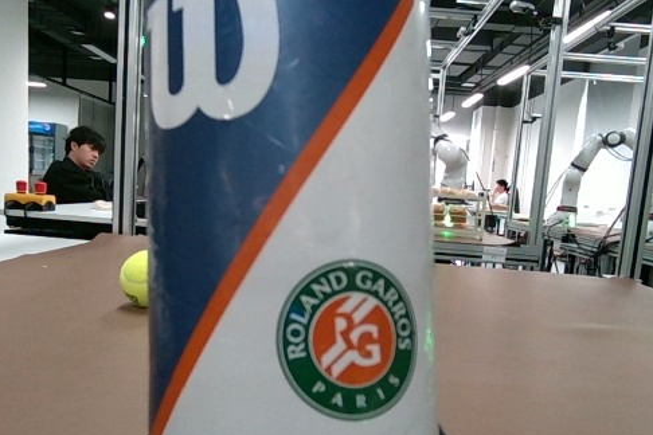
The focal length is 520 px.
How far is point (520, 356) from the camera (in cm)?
53.7
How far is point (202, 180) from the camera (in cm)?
10.0
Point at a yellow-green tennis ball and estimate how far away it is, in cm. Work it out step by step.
Pixel: (133, 273)
Edge pixels: (133, 254), (135, 305)
Span in pixels = √((135 - 133)² + (305 - 254)²) = 51 px
Real span ≈ 5.9 cm
Depth = focal length · real span / span in pixels = 520 · 5.9 / 51 = 60.2 cm
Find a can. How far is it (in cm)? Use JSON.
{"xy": [294, 431], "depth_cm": 9.7}
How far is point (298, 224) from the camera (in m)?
0.10
